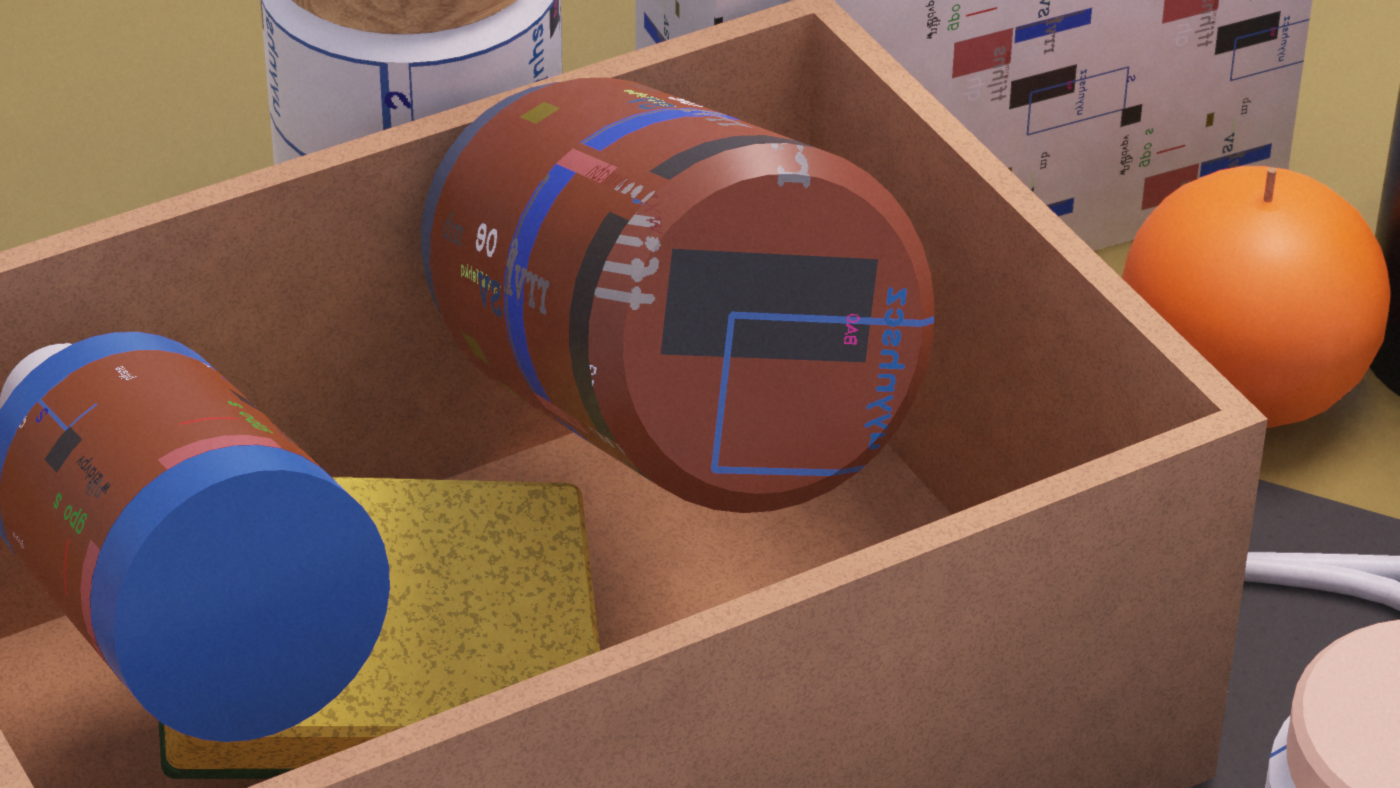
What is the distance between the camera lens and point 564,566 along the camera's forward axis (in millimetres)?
894

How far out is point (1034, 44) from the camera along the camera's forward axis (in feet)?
3.329

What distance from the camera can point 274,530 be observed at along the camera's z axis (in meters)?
0.771

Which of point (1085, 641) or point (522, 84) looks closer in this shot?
point (1085, 641)

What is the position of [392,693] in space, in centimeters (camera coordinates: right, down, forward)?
(-7.4, 7.2, 86.5)

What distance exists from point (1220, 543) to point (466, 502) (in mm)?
185

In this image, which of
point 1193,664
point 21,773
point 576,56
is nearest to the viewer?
point 21,773

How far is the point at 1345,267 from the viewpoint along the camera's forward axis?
978 mm

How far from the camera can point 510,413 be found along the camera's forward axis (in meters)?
0.991

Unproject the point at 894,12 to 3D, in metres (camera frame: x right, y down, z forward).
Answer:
(0.053, -0.104, 0.986)

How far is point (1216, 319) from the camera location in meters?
0.974

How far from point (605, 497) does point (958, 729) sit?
0.173m

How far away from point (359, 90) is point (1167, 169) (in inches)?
10.48

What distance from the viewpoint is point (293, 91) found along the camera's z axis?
942mm

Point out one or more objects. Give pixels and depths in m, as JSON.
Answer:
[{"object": "bottle", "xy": [187, 536], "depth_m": 0.761}]

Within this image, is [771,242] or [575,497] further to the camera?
[575,497]

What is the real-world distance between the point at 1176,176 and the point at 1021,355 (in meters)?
0.174

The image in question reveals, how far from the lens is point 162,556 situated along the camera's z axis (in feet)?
2.494
